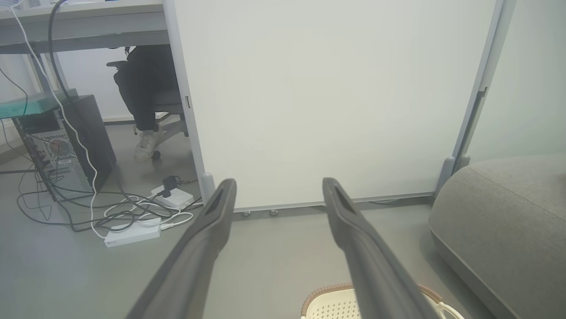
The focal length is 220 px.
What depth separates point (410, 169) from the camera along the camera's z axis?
0.859 metres

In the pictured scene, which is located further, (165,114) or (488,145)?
(165,114)

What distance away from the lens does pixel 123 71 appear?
1.120m

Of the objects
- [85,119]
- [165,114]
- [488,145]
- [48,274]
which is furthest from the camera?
[165,114]

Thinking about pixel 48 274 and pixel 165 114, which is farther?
pixel 165 114

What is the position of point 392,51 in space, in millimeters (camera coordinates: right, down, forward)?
(333, -359, 652)

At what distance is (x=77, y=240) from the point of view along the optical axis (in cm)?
80.8

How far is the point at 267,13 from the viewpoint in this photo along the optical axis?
22.51 inches

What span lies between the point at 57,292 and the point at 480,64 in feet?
5.097

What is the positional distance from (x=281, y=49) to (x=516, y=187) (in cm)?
66.7

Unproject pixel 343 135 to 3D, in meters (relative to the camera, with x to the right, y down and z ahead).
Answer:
(0.208, -0.116, 0.758)

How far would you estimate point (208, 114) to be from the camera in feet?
2.211

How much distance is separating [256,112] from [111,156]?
1308 mm

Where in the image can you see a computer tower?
[66,141]

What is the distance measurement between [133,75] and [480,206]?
5.135ft

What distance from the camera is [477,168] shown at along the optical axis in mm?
554

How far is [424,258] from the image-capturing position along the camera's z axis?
0.705 m

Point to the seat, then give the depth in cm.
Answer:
[499,212], 45.5 cm

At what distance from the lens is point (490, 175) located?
51.1 centimetres
